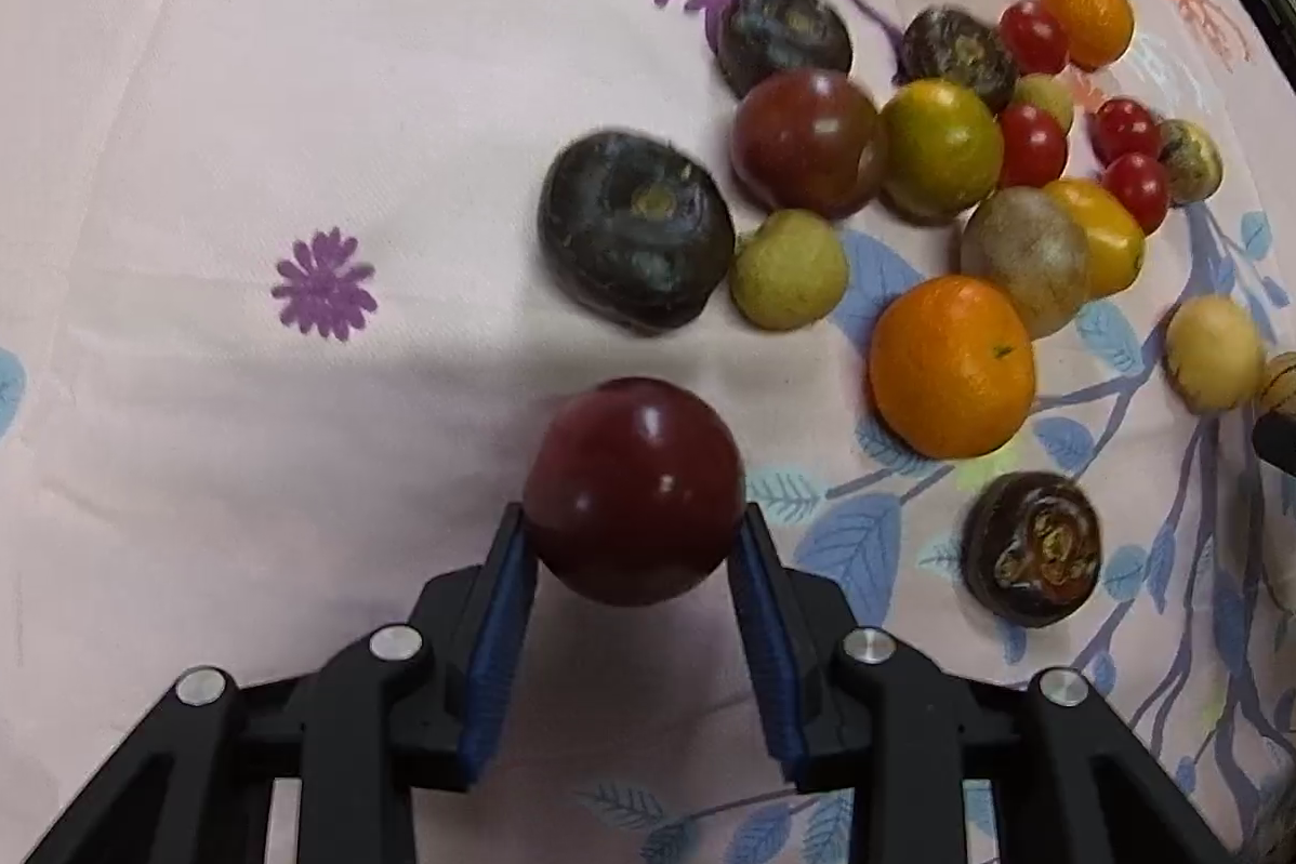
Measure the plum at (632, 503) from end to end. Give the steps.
Real span: about 3.7 cm
Edge pixels: (591, 600), (681, 388)
Span in pixels = sqrt((681 - 591)^2 + (600 - 388)^2) = 230 px
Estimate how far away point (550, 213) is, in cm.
14.2
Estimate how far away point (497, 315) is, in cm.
15.2
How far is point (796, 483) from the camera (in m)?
0.152
